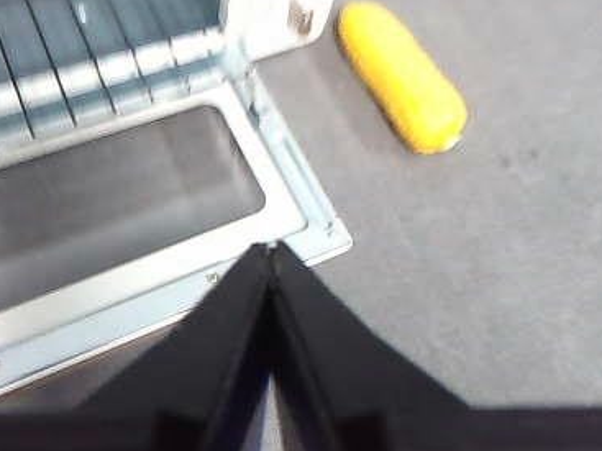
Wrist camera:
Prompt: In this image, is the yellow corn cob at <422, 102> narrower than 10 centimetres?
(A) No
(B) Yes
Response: (B) Yes

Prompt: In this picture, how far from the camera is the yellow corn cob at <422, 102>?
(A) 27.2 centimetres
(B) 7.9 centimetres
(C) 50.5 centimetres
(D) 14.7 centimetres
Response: (C) 50.5 centimetres

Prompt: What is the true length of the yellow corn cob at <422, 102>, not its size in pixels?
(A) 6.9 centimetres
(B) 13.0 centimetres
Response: (B) 13.0 centimetres

